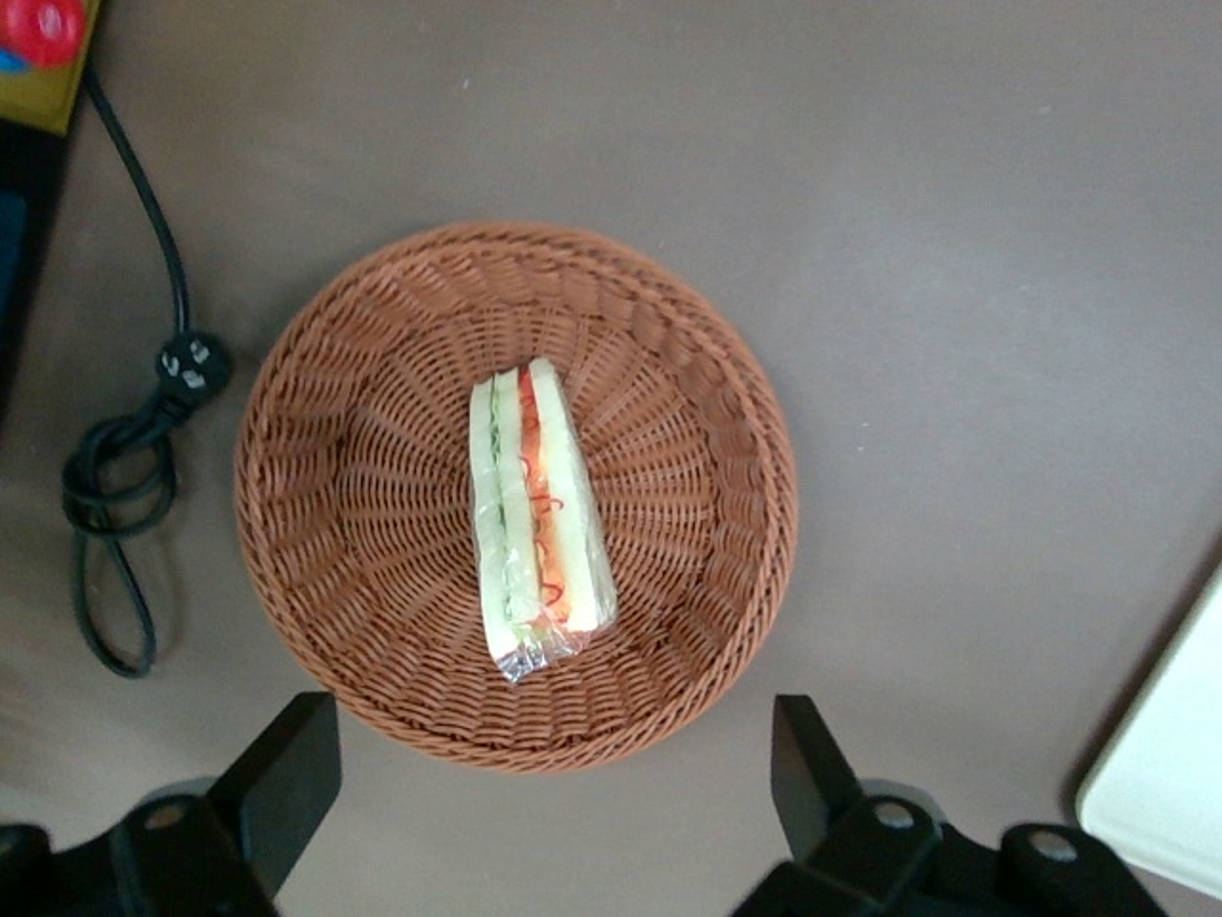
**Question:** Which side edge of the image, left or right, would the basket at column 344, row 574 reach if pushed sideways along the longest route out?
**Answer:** right

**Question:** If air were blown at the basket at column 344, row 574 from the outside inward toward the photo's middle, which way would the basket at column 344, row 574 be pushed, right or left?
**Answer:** right

